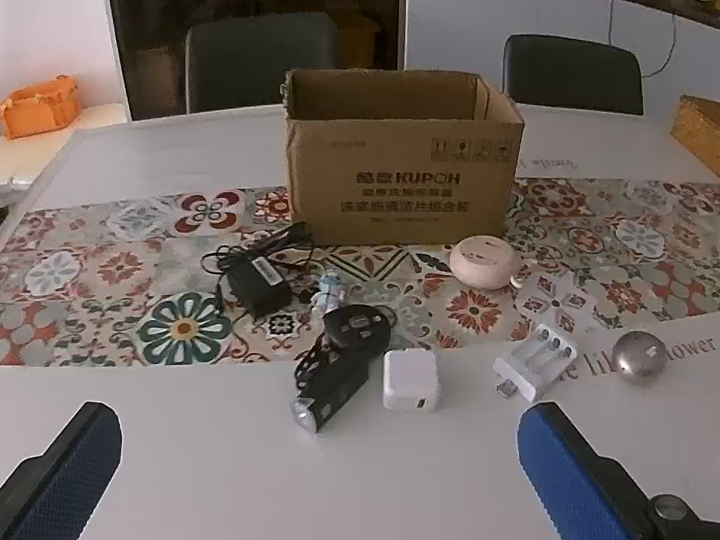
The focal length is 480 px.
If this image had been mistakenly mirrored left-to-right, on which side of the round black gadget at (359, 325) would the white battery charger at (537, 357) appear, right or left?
left
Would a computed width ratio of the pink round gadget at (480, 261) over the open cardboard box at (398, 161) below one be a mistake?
no
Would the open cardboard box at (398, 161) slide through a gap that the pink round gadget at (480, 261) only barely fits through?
no
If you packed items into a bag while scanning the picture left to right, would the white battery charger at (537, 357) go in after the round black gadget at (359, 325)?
yes
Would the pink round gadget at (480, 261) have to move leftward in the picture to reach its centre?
yes
